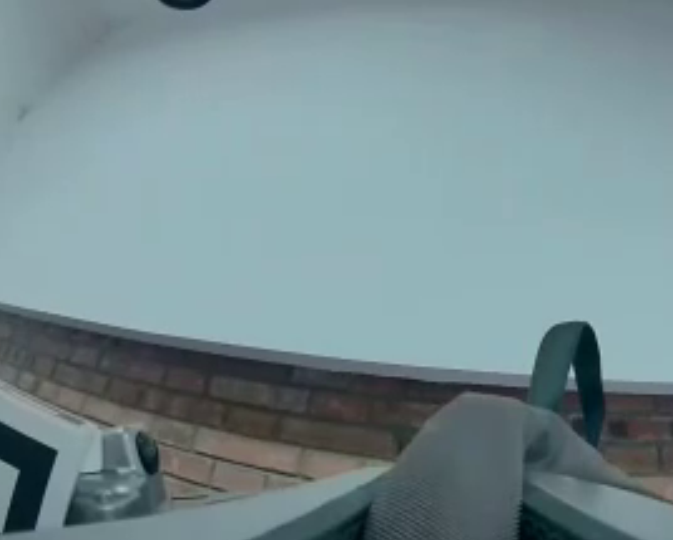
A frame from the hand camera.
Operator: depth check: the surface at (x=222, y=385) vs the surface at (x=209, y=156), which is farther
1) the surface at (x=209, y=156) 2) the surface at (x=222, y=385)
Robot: 1
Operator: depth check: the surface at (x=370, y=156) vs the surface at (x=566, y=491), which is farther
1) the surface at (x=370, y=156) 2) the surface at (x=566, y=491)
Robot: 1
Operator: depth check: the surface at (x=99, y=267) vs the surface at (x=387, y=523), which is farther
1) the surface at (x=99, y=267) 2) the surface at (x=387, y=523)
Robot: 1
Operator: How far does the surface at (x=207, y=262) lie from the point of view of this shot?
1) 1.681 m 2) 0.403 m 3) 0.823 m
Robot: 3
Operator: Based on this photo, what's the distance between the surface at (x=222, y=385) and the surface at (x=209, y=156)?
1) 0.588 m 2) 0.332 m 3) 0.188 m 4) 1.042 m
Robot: 1
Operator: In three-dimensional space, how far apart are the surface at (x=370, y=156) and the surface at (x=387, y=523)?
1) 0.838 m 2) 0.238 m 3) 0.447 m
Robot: 1
